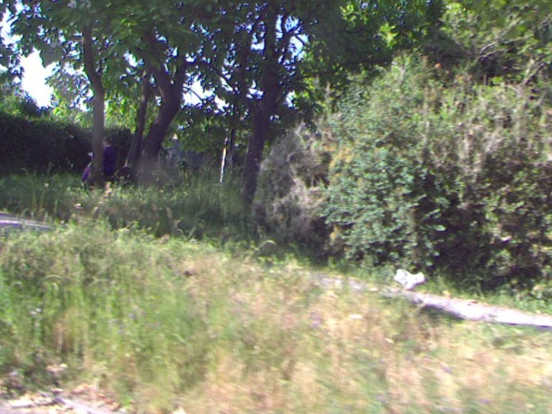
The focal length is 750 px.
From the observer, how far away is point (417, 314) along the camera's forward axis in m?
6.17

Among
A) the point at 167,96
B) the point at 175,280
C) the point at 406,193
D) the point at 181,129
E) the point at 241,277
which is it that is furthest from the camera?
the point at 181,129

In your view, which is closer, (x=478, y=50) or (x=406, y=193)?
(x=406, y=193)

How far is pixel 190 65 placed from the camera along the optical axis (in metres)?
18.3

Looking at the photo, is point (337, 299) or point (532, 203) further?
point (532, 203)

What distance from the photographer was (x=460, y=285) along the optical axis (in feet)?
30.6

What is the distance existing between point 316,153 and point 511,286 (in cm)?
291

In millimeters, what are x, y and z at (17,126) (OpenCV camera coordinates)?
(-7984, -2393, 22782)

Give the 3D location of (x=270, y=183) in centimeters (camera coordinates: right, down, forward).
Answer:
(-9, -33, 1067)

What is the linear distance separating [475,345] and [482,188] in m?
4.18

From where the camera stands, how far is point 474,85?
34.1ft

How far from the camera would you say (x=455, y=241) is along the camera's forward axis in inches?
365

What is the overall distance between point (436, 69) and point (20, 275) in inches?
268

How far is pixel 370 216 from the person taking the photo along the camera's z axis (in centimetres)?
919

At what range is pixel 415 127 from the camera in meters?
9.48

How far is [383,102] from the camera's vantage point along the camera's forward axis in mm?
9978

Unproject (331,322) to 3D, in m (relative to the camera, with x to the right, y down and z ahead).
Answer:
(0.38, 0.76, 5.18)

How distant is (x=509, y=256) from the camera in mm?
9065

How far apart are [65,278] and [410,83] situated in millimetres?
5783

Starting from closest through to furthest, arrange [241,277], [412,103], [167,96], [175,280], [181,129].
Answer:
[175,280] → [241,277] → [412,103] → [167,96] → [181,129]

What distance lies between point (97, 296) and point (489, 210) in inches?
209

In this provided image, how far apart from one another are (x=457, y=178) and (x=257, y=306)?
498 centimetres

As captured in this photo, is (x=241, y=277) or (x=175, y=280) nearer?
(x=175, y=280)
